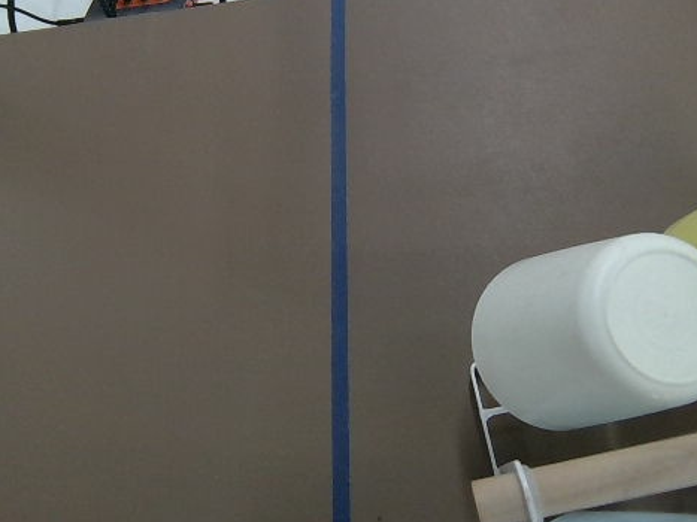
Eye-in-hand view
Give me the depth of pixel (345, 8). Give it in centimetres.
46.6 centimetres
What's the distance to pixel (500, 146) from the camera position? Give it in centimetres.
41.8 centimetres
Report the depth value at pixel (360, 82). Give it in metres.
0.448 metres
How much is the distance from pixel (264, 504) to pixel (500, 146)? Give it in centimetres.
24.9 centimetres
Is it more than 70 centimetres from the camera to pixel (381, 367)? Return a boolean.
False
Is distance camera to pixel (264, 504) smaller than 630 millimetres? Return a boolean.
True
